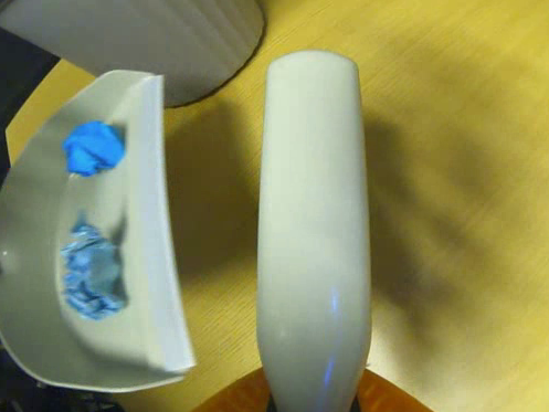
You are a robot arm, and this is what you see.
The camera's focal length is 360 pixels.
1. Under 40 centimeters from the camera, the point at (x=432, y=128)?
Yes.
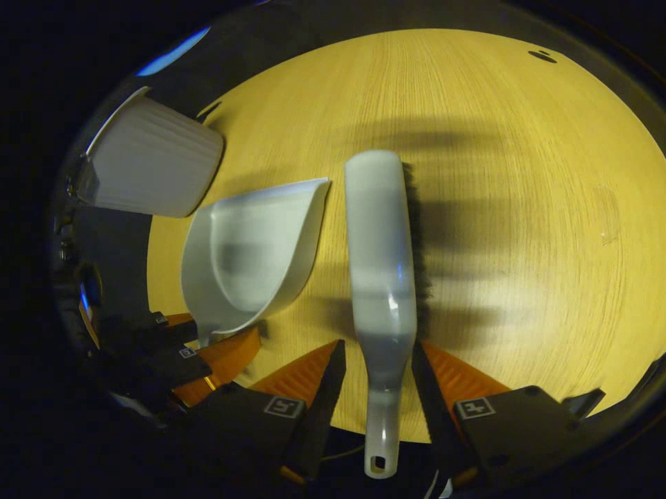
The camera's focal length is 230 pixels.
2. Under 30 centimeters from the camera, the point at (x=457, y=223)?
Yes.
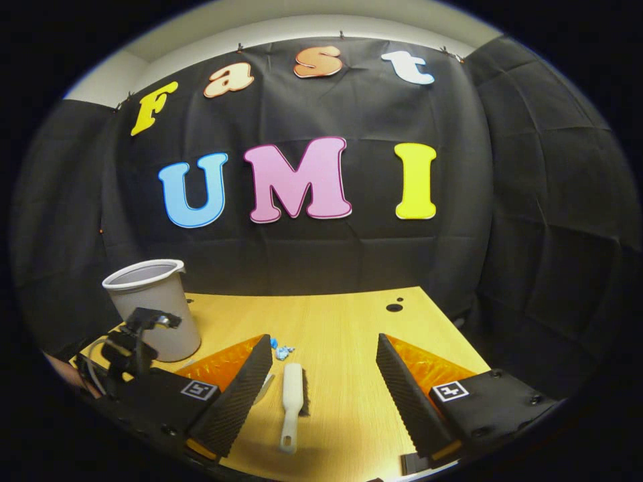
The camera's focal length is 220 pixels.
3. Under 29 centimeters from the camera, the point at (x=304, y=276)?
No.
